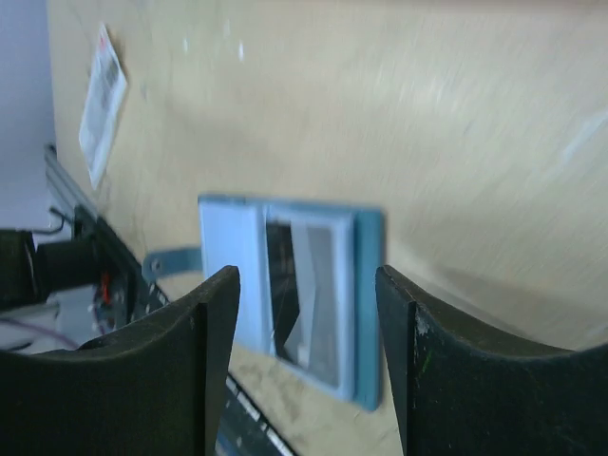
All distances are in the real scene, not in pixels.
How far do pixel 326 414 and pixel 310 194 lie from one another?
0.430 feet

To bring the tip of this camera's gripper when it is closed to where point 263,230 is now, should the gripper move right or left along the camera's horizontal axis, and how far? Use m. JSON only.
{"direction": "left", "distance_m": 0.027}

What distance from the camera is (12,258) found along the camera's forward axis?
0.38 m

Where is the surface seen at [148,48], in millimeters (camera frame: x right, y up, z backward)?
(-137, 156, -313)

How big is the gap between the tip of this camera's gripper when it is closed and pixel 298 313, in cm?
6.5

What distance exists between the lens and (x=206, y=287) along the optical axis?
11.6 cm

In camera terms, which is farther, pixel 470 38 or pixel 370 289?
pixel 370 289

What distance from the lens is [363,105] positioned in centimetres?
17.0

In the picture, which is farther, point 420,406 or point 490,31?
point 490,31

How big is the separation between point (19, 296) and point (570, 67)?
0.48 m

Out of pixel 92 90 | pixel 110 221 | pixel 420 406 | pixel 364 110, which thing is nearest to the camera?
pixel 420 406

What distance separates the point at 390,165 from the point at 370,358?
9.3 cm

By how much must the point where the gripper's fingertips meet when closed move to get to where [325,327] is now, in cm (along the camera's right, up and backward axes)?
(0.9, -3.3, -4.4)

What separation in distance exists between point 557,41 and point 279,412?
0.25m

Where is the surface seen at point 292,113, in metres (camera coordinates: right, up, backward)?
(-0.010, 0.065, -0.203)

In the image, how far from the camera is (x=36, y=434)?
0.146 feet

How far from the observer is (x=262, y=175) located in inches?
9.04

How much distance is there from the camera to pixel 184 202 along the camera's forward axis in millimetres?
309

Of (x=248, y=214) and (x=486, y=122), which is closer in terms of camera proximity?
(x=486, y=122)

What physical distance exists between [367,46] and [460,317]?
126mm

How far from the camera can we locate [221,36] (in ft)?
0.78

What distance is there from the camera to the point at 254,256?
23.1cm

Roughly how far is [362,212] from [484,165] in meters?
0.06

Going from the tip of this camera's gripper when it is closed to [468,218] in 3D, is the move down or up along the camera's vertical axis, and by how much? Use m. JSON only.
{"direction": "up", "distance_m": 0.021}

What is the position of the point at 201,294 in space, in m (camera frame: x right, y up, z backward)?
(-0.032, -0.018, -0.108)

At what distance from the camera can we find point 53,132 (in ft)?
2.06

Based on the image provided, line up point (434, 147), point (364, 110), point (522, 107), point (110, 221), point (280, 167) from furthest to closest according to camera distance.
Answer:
1. point (110, 221)
2. point (280, 167)
3. point (364, 110)
4. point (434, 147)
5. point (522, 107)
